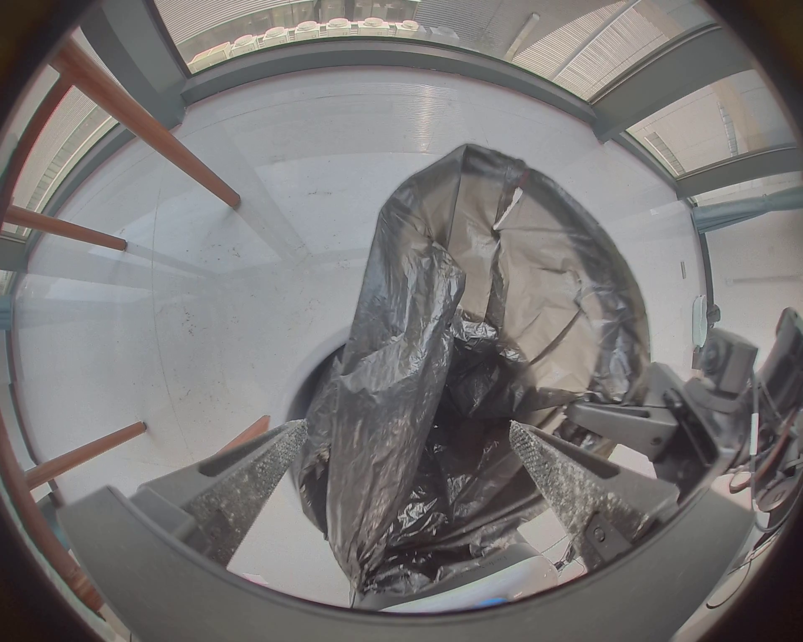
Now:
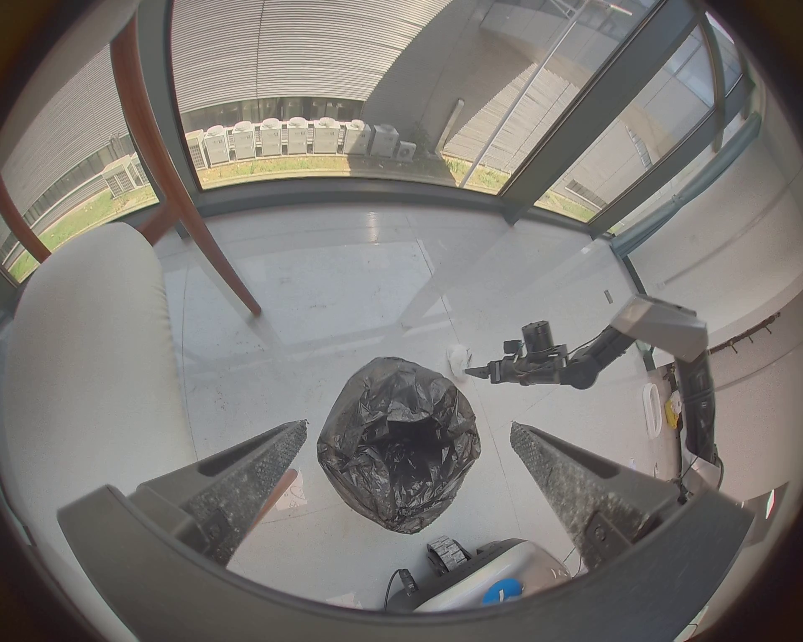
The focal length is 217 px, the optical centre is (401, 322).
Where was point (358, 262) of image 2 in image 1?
[389, 136]
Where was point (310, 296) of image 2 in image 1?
[310, 179]
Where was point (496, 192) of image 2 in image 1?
[586, 99]
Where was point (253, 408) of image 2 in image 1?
[224, 334]
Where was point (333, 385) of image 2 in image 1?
[331, 309]
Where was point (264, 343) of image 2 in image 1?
[241, 245]
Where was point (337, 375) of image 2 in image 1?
[337, 296]
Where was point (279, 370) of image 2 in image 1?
[257, 283]
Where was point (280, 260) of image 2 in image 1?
[275, 134]
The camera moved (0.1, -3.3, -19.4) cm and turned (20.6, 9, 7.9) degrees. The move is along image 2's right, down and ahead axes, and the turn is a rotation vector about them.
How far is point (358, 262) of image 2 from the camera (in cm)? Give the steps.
Match in image 1: (389, 136)
Lens distortion: too large to triangulate
Depth by eye ≈ 64.2 cm
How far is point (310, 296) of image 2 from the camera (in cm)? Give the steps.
Match in image 1: (310, 179)
Lens distortion: too large to triangulate
Depth by eye ≈ 55.9 cm
